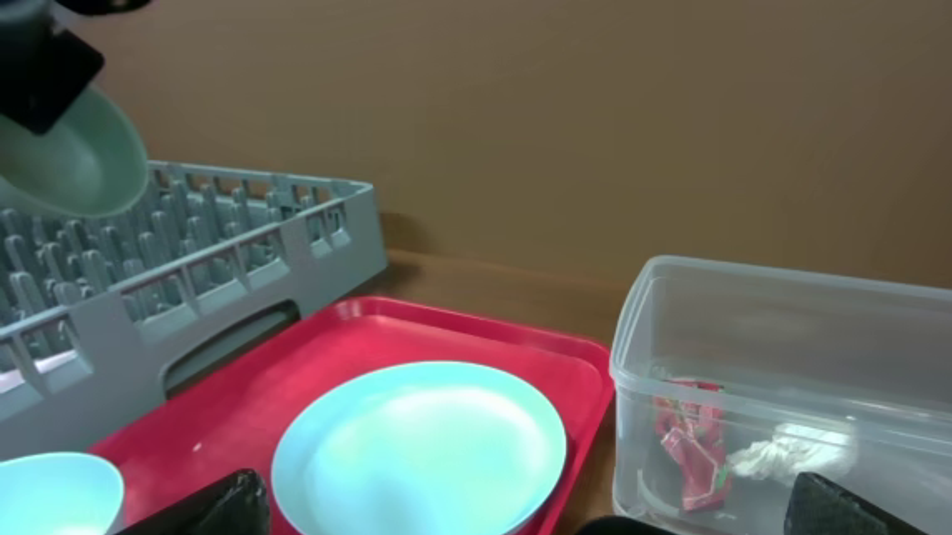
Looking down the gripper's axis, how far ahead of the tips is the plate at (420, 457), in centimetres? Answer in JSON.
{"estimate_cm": 21.2}
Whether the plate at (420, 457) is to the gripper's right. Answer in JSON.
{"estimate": false}
